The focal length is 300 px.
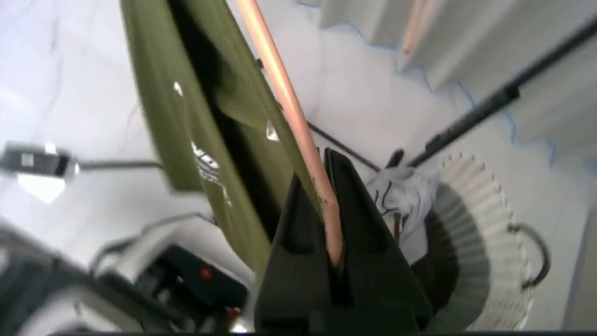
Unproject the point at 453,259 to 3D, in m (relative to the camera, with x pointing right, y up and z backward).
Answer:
(0.519, -0.299, -0.982)

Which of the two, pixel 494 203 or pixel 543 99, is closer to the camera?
pixel 494 203

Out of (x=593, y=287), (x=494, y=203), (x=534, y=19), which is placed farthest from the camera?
(x=593, y=287)

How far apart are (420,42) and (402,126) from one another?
0.334 metres

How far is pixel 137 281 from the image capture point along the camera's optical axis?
83.6 cm

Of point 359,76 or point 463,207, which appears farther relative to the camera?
point 359,76

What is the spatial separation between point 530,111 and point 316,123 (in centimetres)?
86.8

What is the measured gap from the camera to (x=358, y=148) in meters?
1.240

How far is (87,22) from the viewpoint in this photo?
1322mm

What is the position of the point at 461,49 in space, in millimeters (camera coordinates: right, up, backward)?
(614, 442, -1107)

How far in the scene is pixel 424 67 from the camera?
4.328 ft

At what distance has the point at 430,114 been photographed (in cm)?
130.6

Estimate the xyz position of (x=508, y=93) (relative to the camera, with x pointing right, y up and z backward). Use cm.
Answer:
(35.5, 12.4, -49.6)

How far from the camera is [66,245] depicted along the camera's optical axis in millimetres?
1061

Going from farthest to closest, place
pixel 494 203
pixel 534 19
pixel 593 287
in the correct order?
pixel 593 287
pixel 534 19
pixel 494 203

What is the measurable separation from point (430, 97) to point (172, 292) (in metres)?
1.253

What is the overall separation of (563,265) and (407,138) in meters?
0.787

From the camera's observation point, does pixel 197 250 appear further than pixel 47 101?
No

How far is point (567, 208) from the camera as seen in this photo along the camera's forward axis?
124.1 centimetres

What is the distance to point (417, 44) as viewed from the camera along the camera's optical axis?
1164 mm

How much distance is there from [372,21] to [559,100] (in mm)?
764

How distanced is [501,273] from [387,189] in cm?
37.1

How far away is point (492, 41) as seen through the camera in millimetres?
1038
